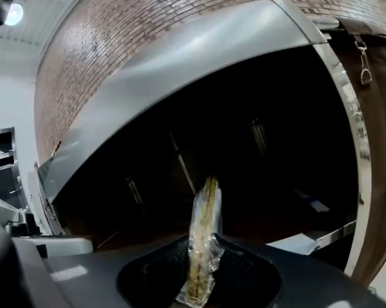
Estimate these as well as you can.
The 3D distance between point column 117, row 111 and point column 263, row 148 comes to 0.504 m.
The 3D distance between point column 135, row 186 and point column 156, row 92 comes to 0.692 m.
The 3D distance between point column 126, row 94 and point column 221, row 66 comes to 0.109 m.
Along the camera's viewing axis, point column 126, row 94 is 0.135 m out.
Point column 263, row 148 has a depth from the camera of 0.468 m.
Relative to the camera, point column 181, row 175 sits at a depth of 0.589 m.
